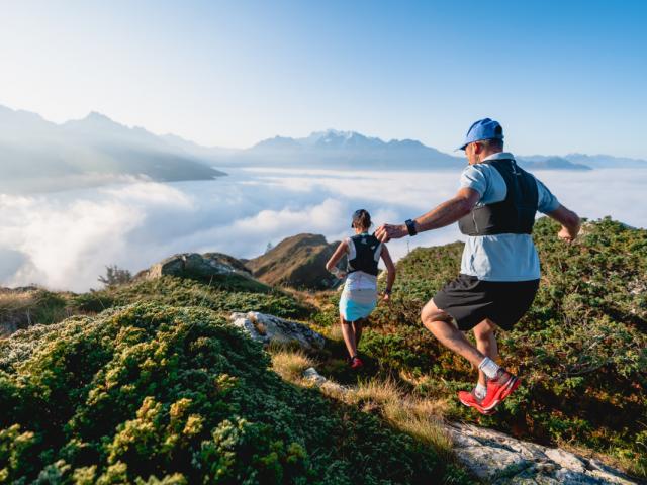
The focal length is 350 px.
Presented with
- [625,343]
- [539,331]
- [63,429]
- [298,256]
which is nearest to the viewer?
[63,429]

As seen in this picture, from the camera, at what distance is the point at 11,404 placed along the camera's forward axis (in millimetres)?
2529

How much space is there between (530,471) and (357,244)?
390 cm

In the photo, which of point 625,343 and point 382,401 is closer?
point 382,401

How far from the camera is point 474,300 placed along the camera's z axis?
3.93 m

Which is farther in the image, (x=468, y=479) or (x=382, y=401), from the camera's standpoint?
(x=382, y=401)

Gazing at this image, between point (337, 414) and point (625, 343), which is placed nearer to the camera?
point (337, 414)

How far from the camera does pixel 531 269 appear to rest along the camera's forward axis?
3.89 m

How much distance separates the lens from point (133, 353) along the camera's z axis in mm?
2965

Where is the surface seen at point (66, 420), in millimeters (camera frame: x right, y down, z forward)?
(-1843, 1278, 2537)

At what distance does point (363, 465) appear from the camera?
3.09 metres

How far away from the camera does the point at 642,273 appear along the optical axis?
7.96 m

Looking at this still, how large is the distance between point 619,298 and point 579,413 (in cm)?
342

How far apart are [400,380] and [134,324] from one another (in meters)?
4.36

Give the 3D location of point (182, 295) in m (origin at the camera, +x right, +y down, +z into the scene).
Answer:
(-4.90, 1.85, 12.32)

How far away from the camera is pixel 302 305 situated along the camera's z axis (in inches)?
476

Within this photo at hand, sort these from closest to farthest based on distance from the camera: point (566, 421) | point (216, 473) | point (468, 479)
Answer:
1. point (216, 473)
2. point (468, 479)
3. point (566, 421)

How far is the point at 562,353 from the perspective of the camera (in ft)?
19.8

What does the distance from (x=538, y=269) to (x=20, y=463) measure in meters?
4.70

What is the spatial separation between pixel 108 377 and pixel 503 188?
154 inches

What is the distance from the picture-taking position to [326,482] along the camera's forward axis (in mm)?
2395

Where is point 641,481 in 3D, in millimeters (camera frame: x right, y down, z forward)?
(3222, 2423, 3590)

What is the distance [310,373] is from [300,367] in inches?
7.3
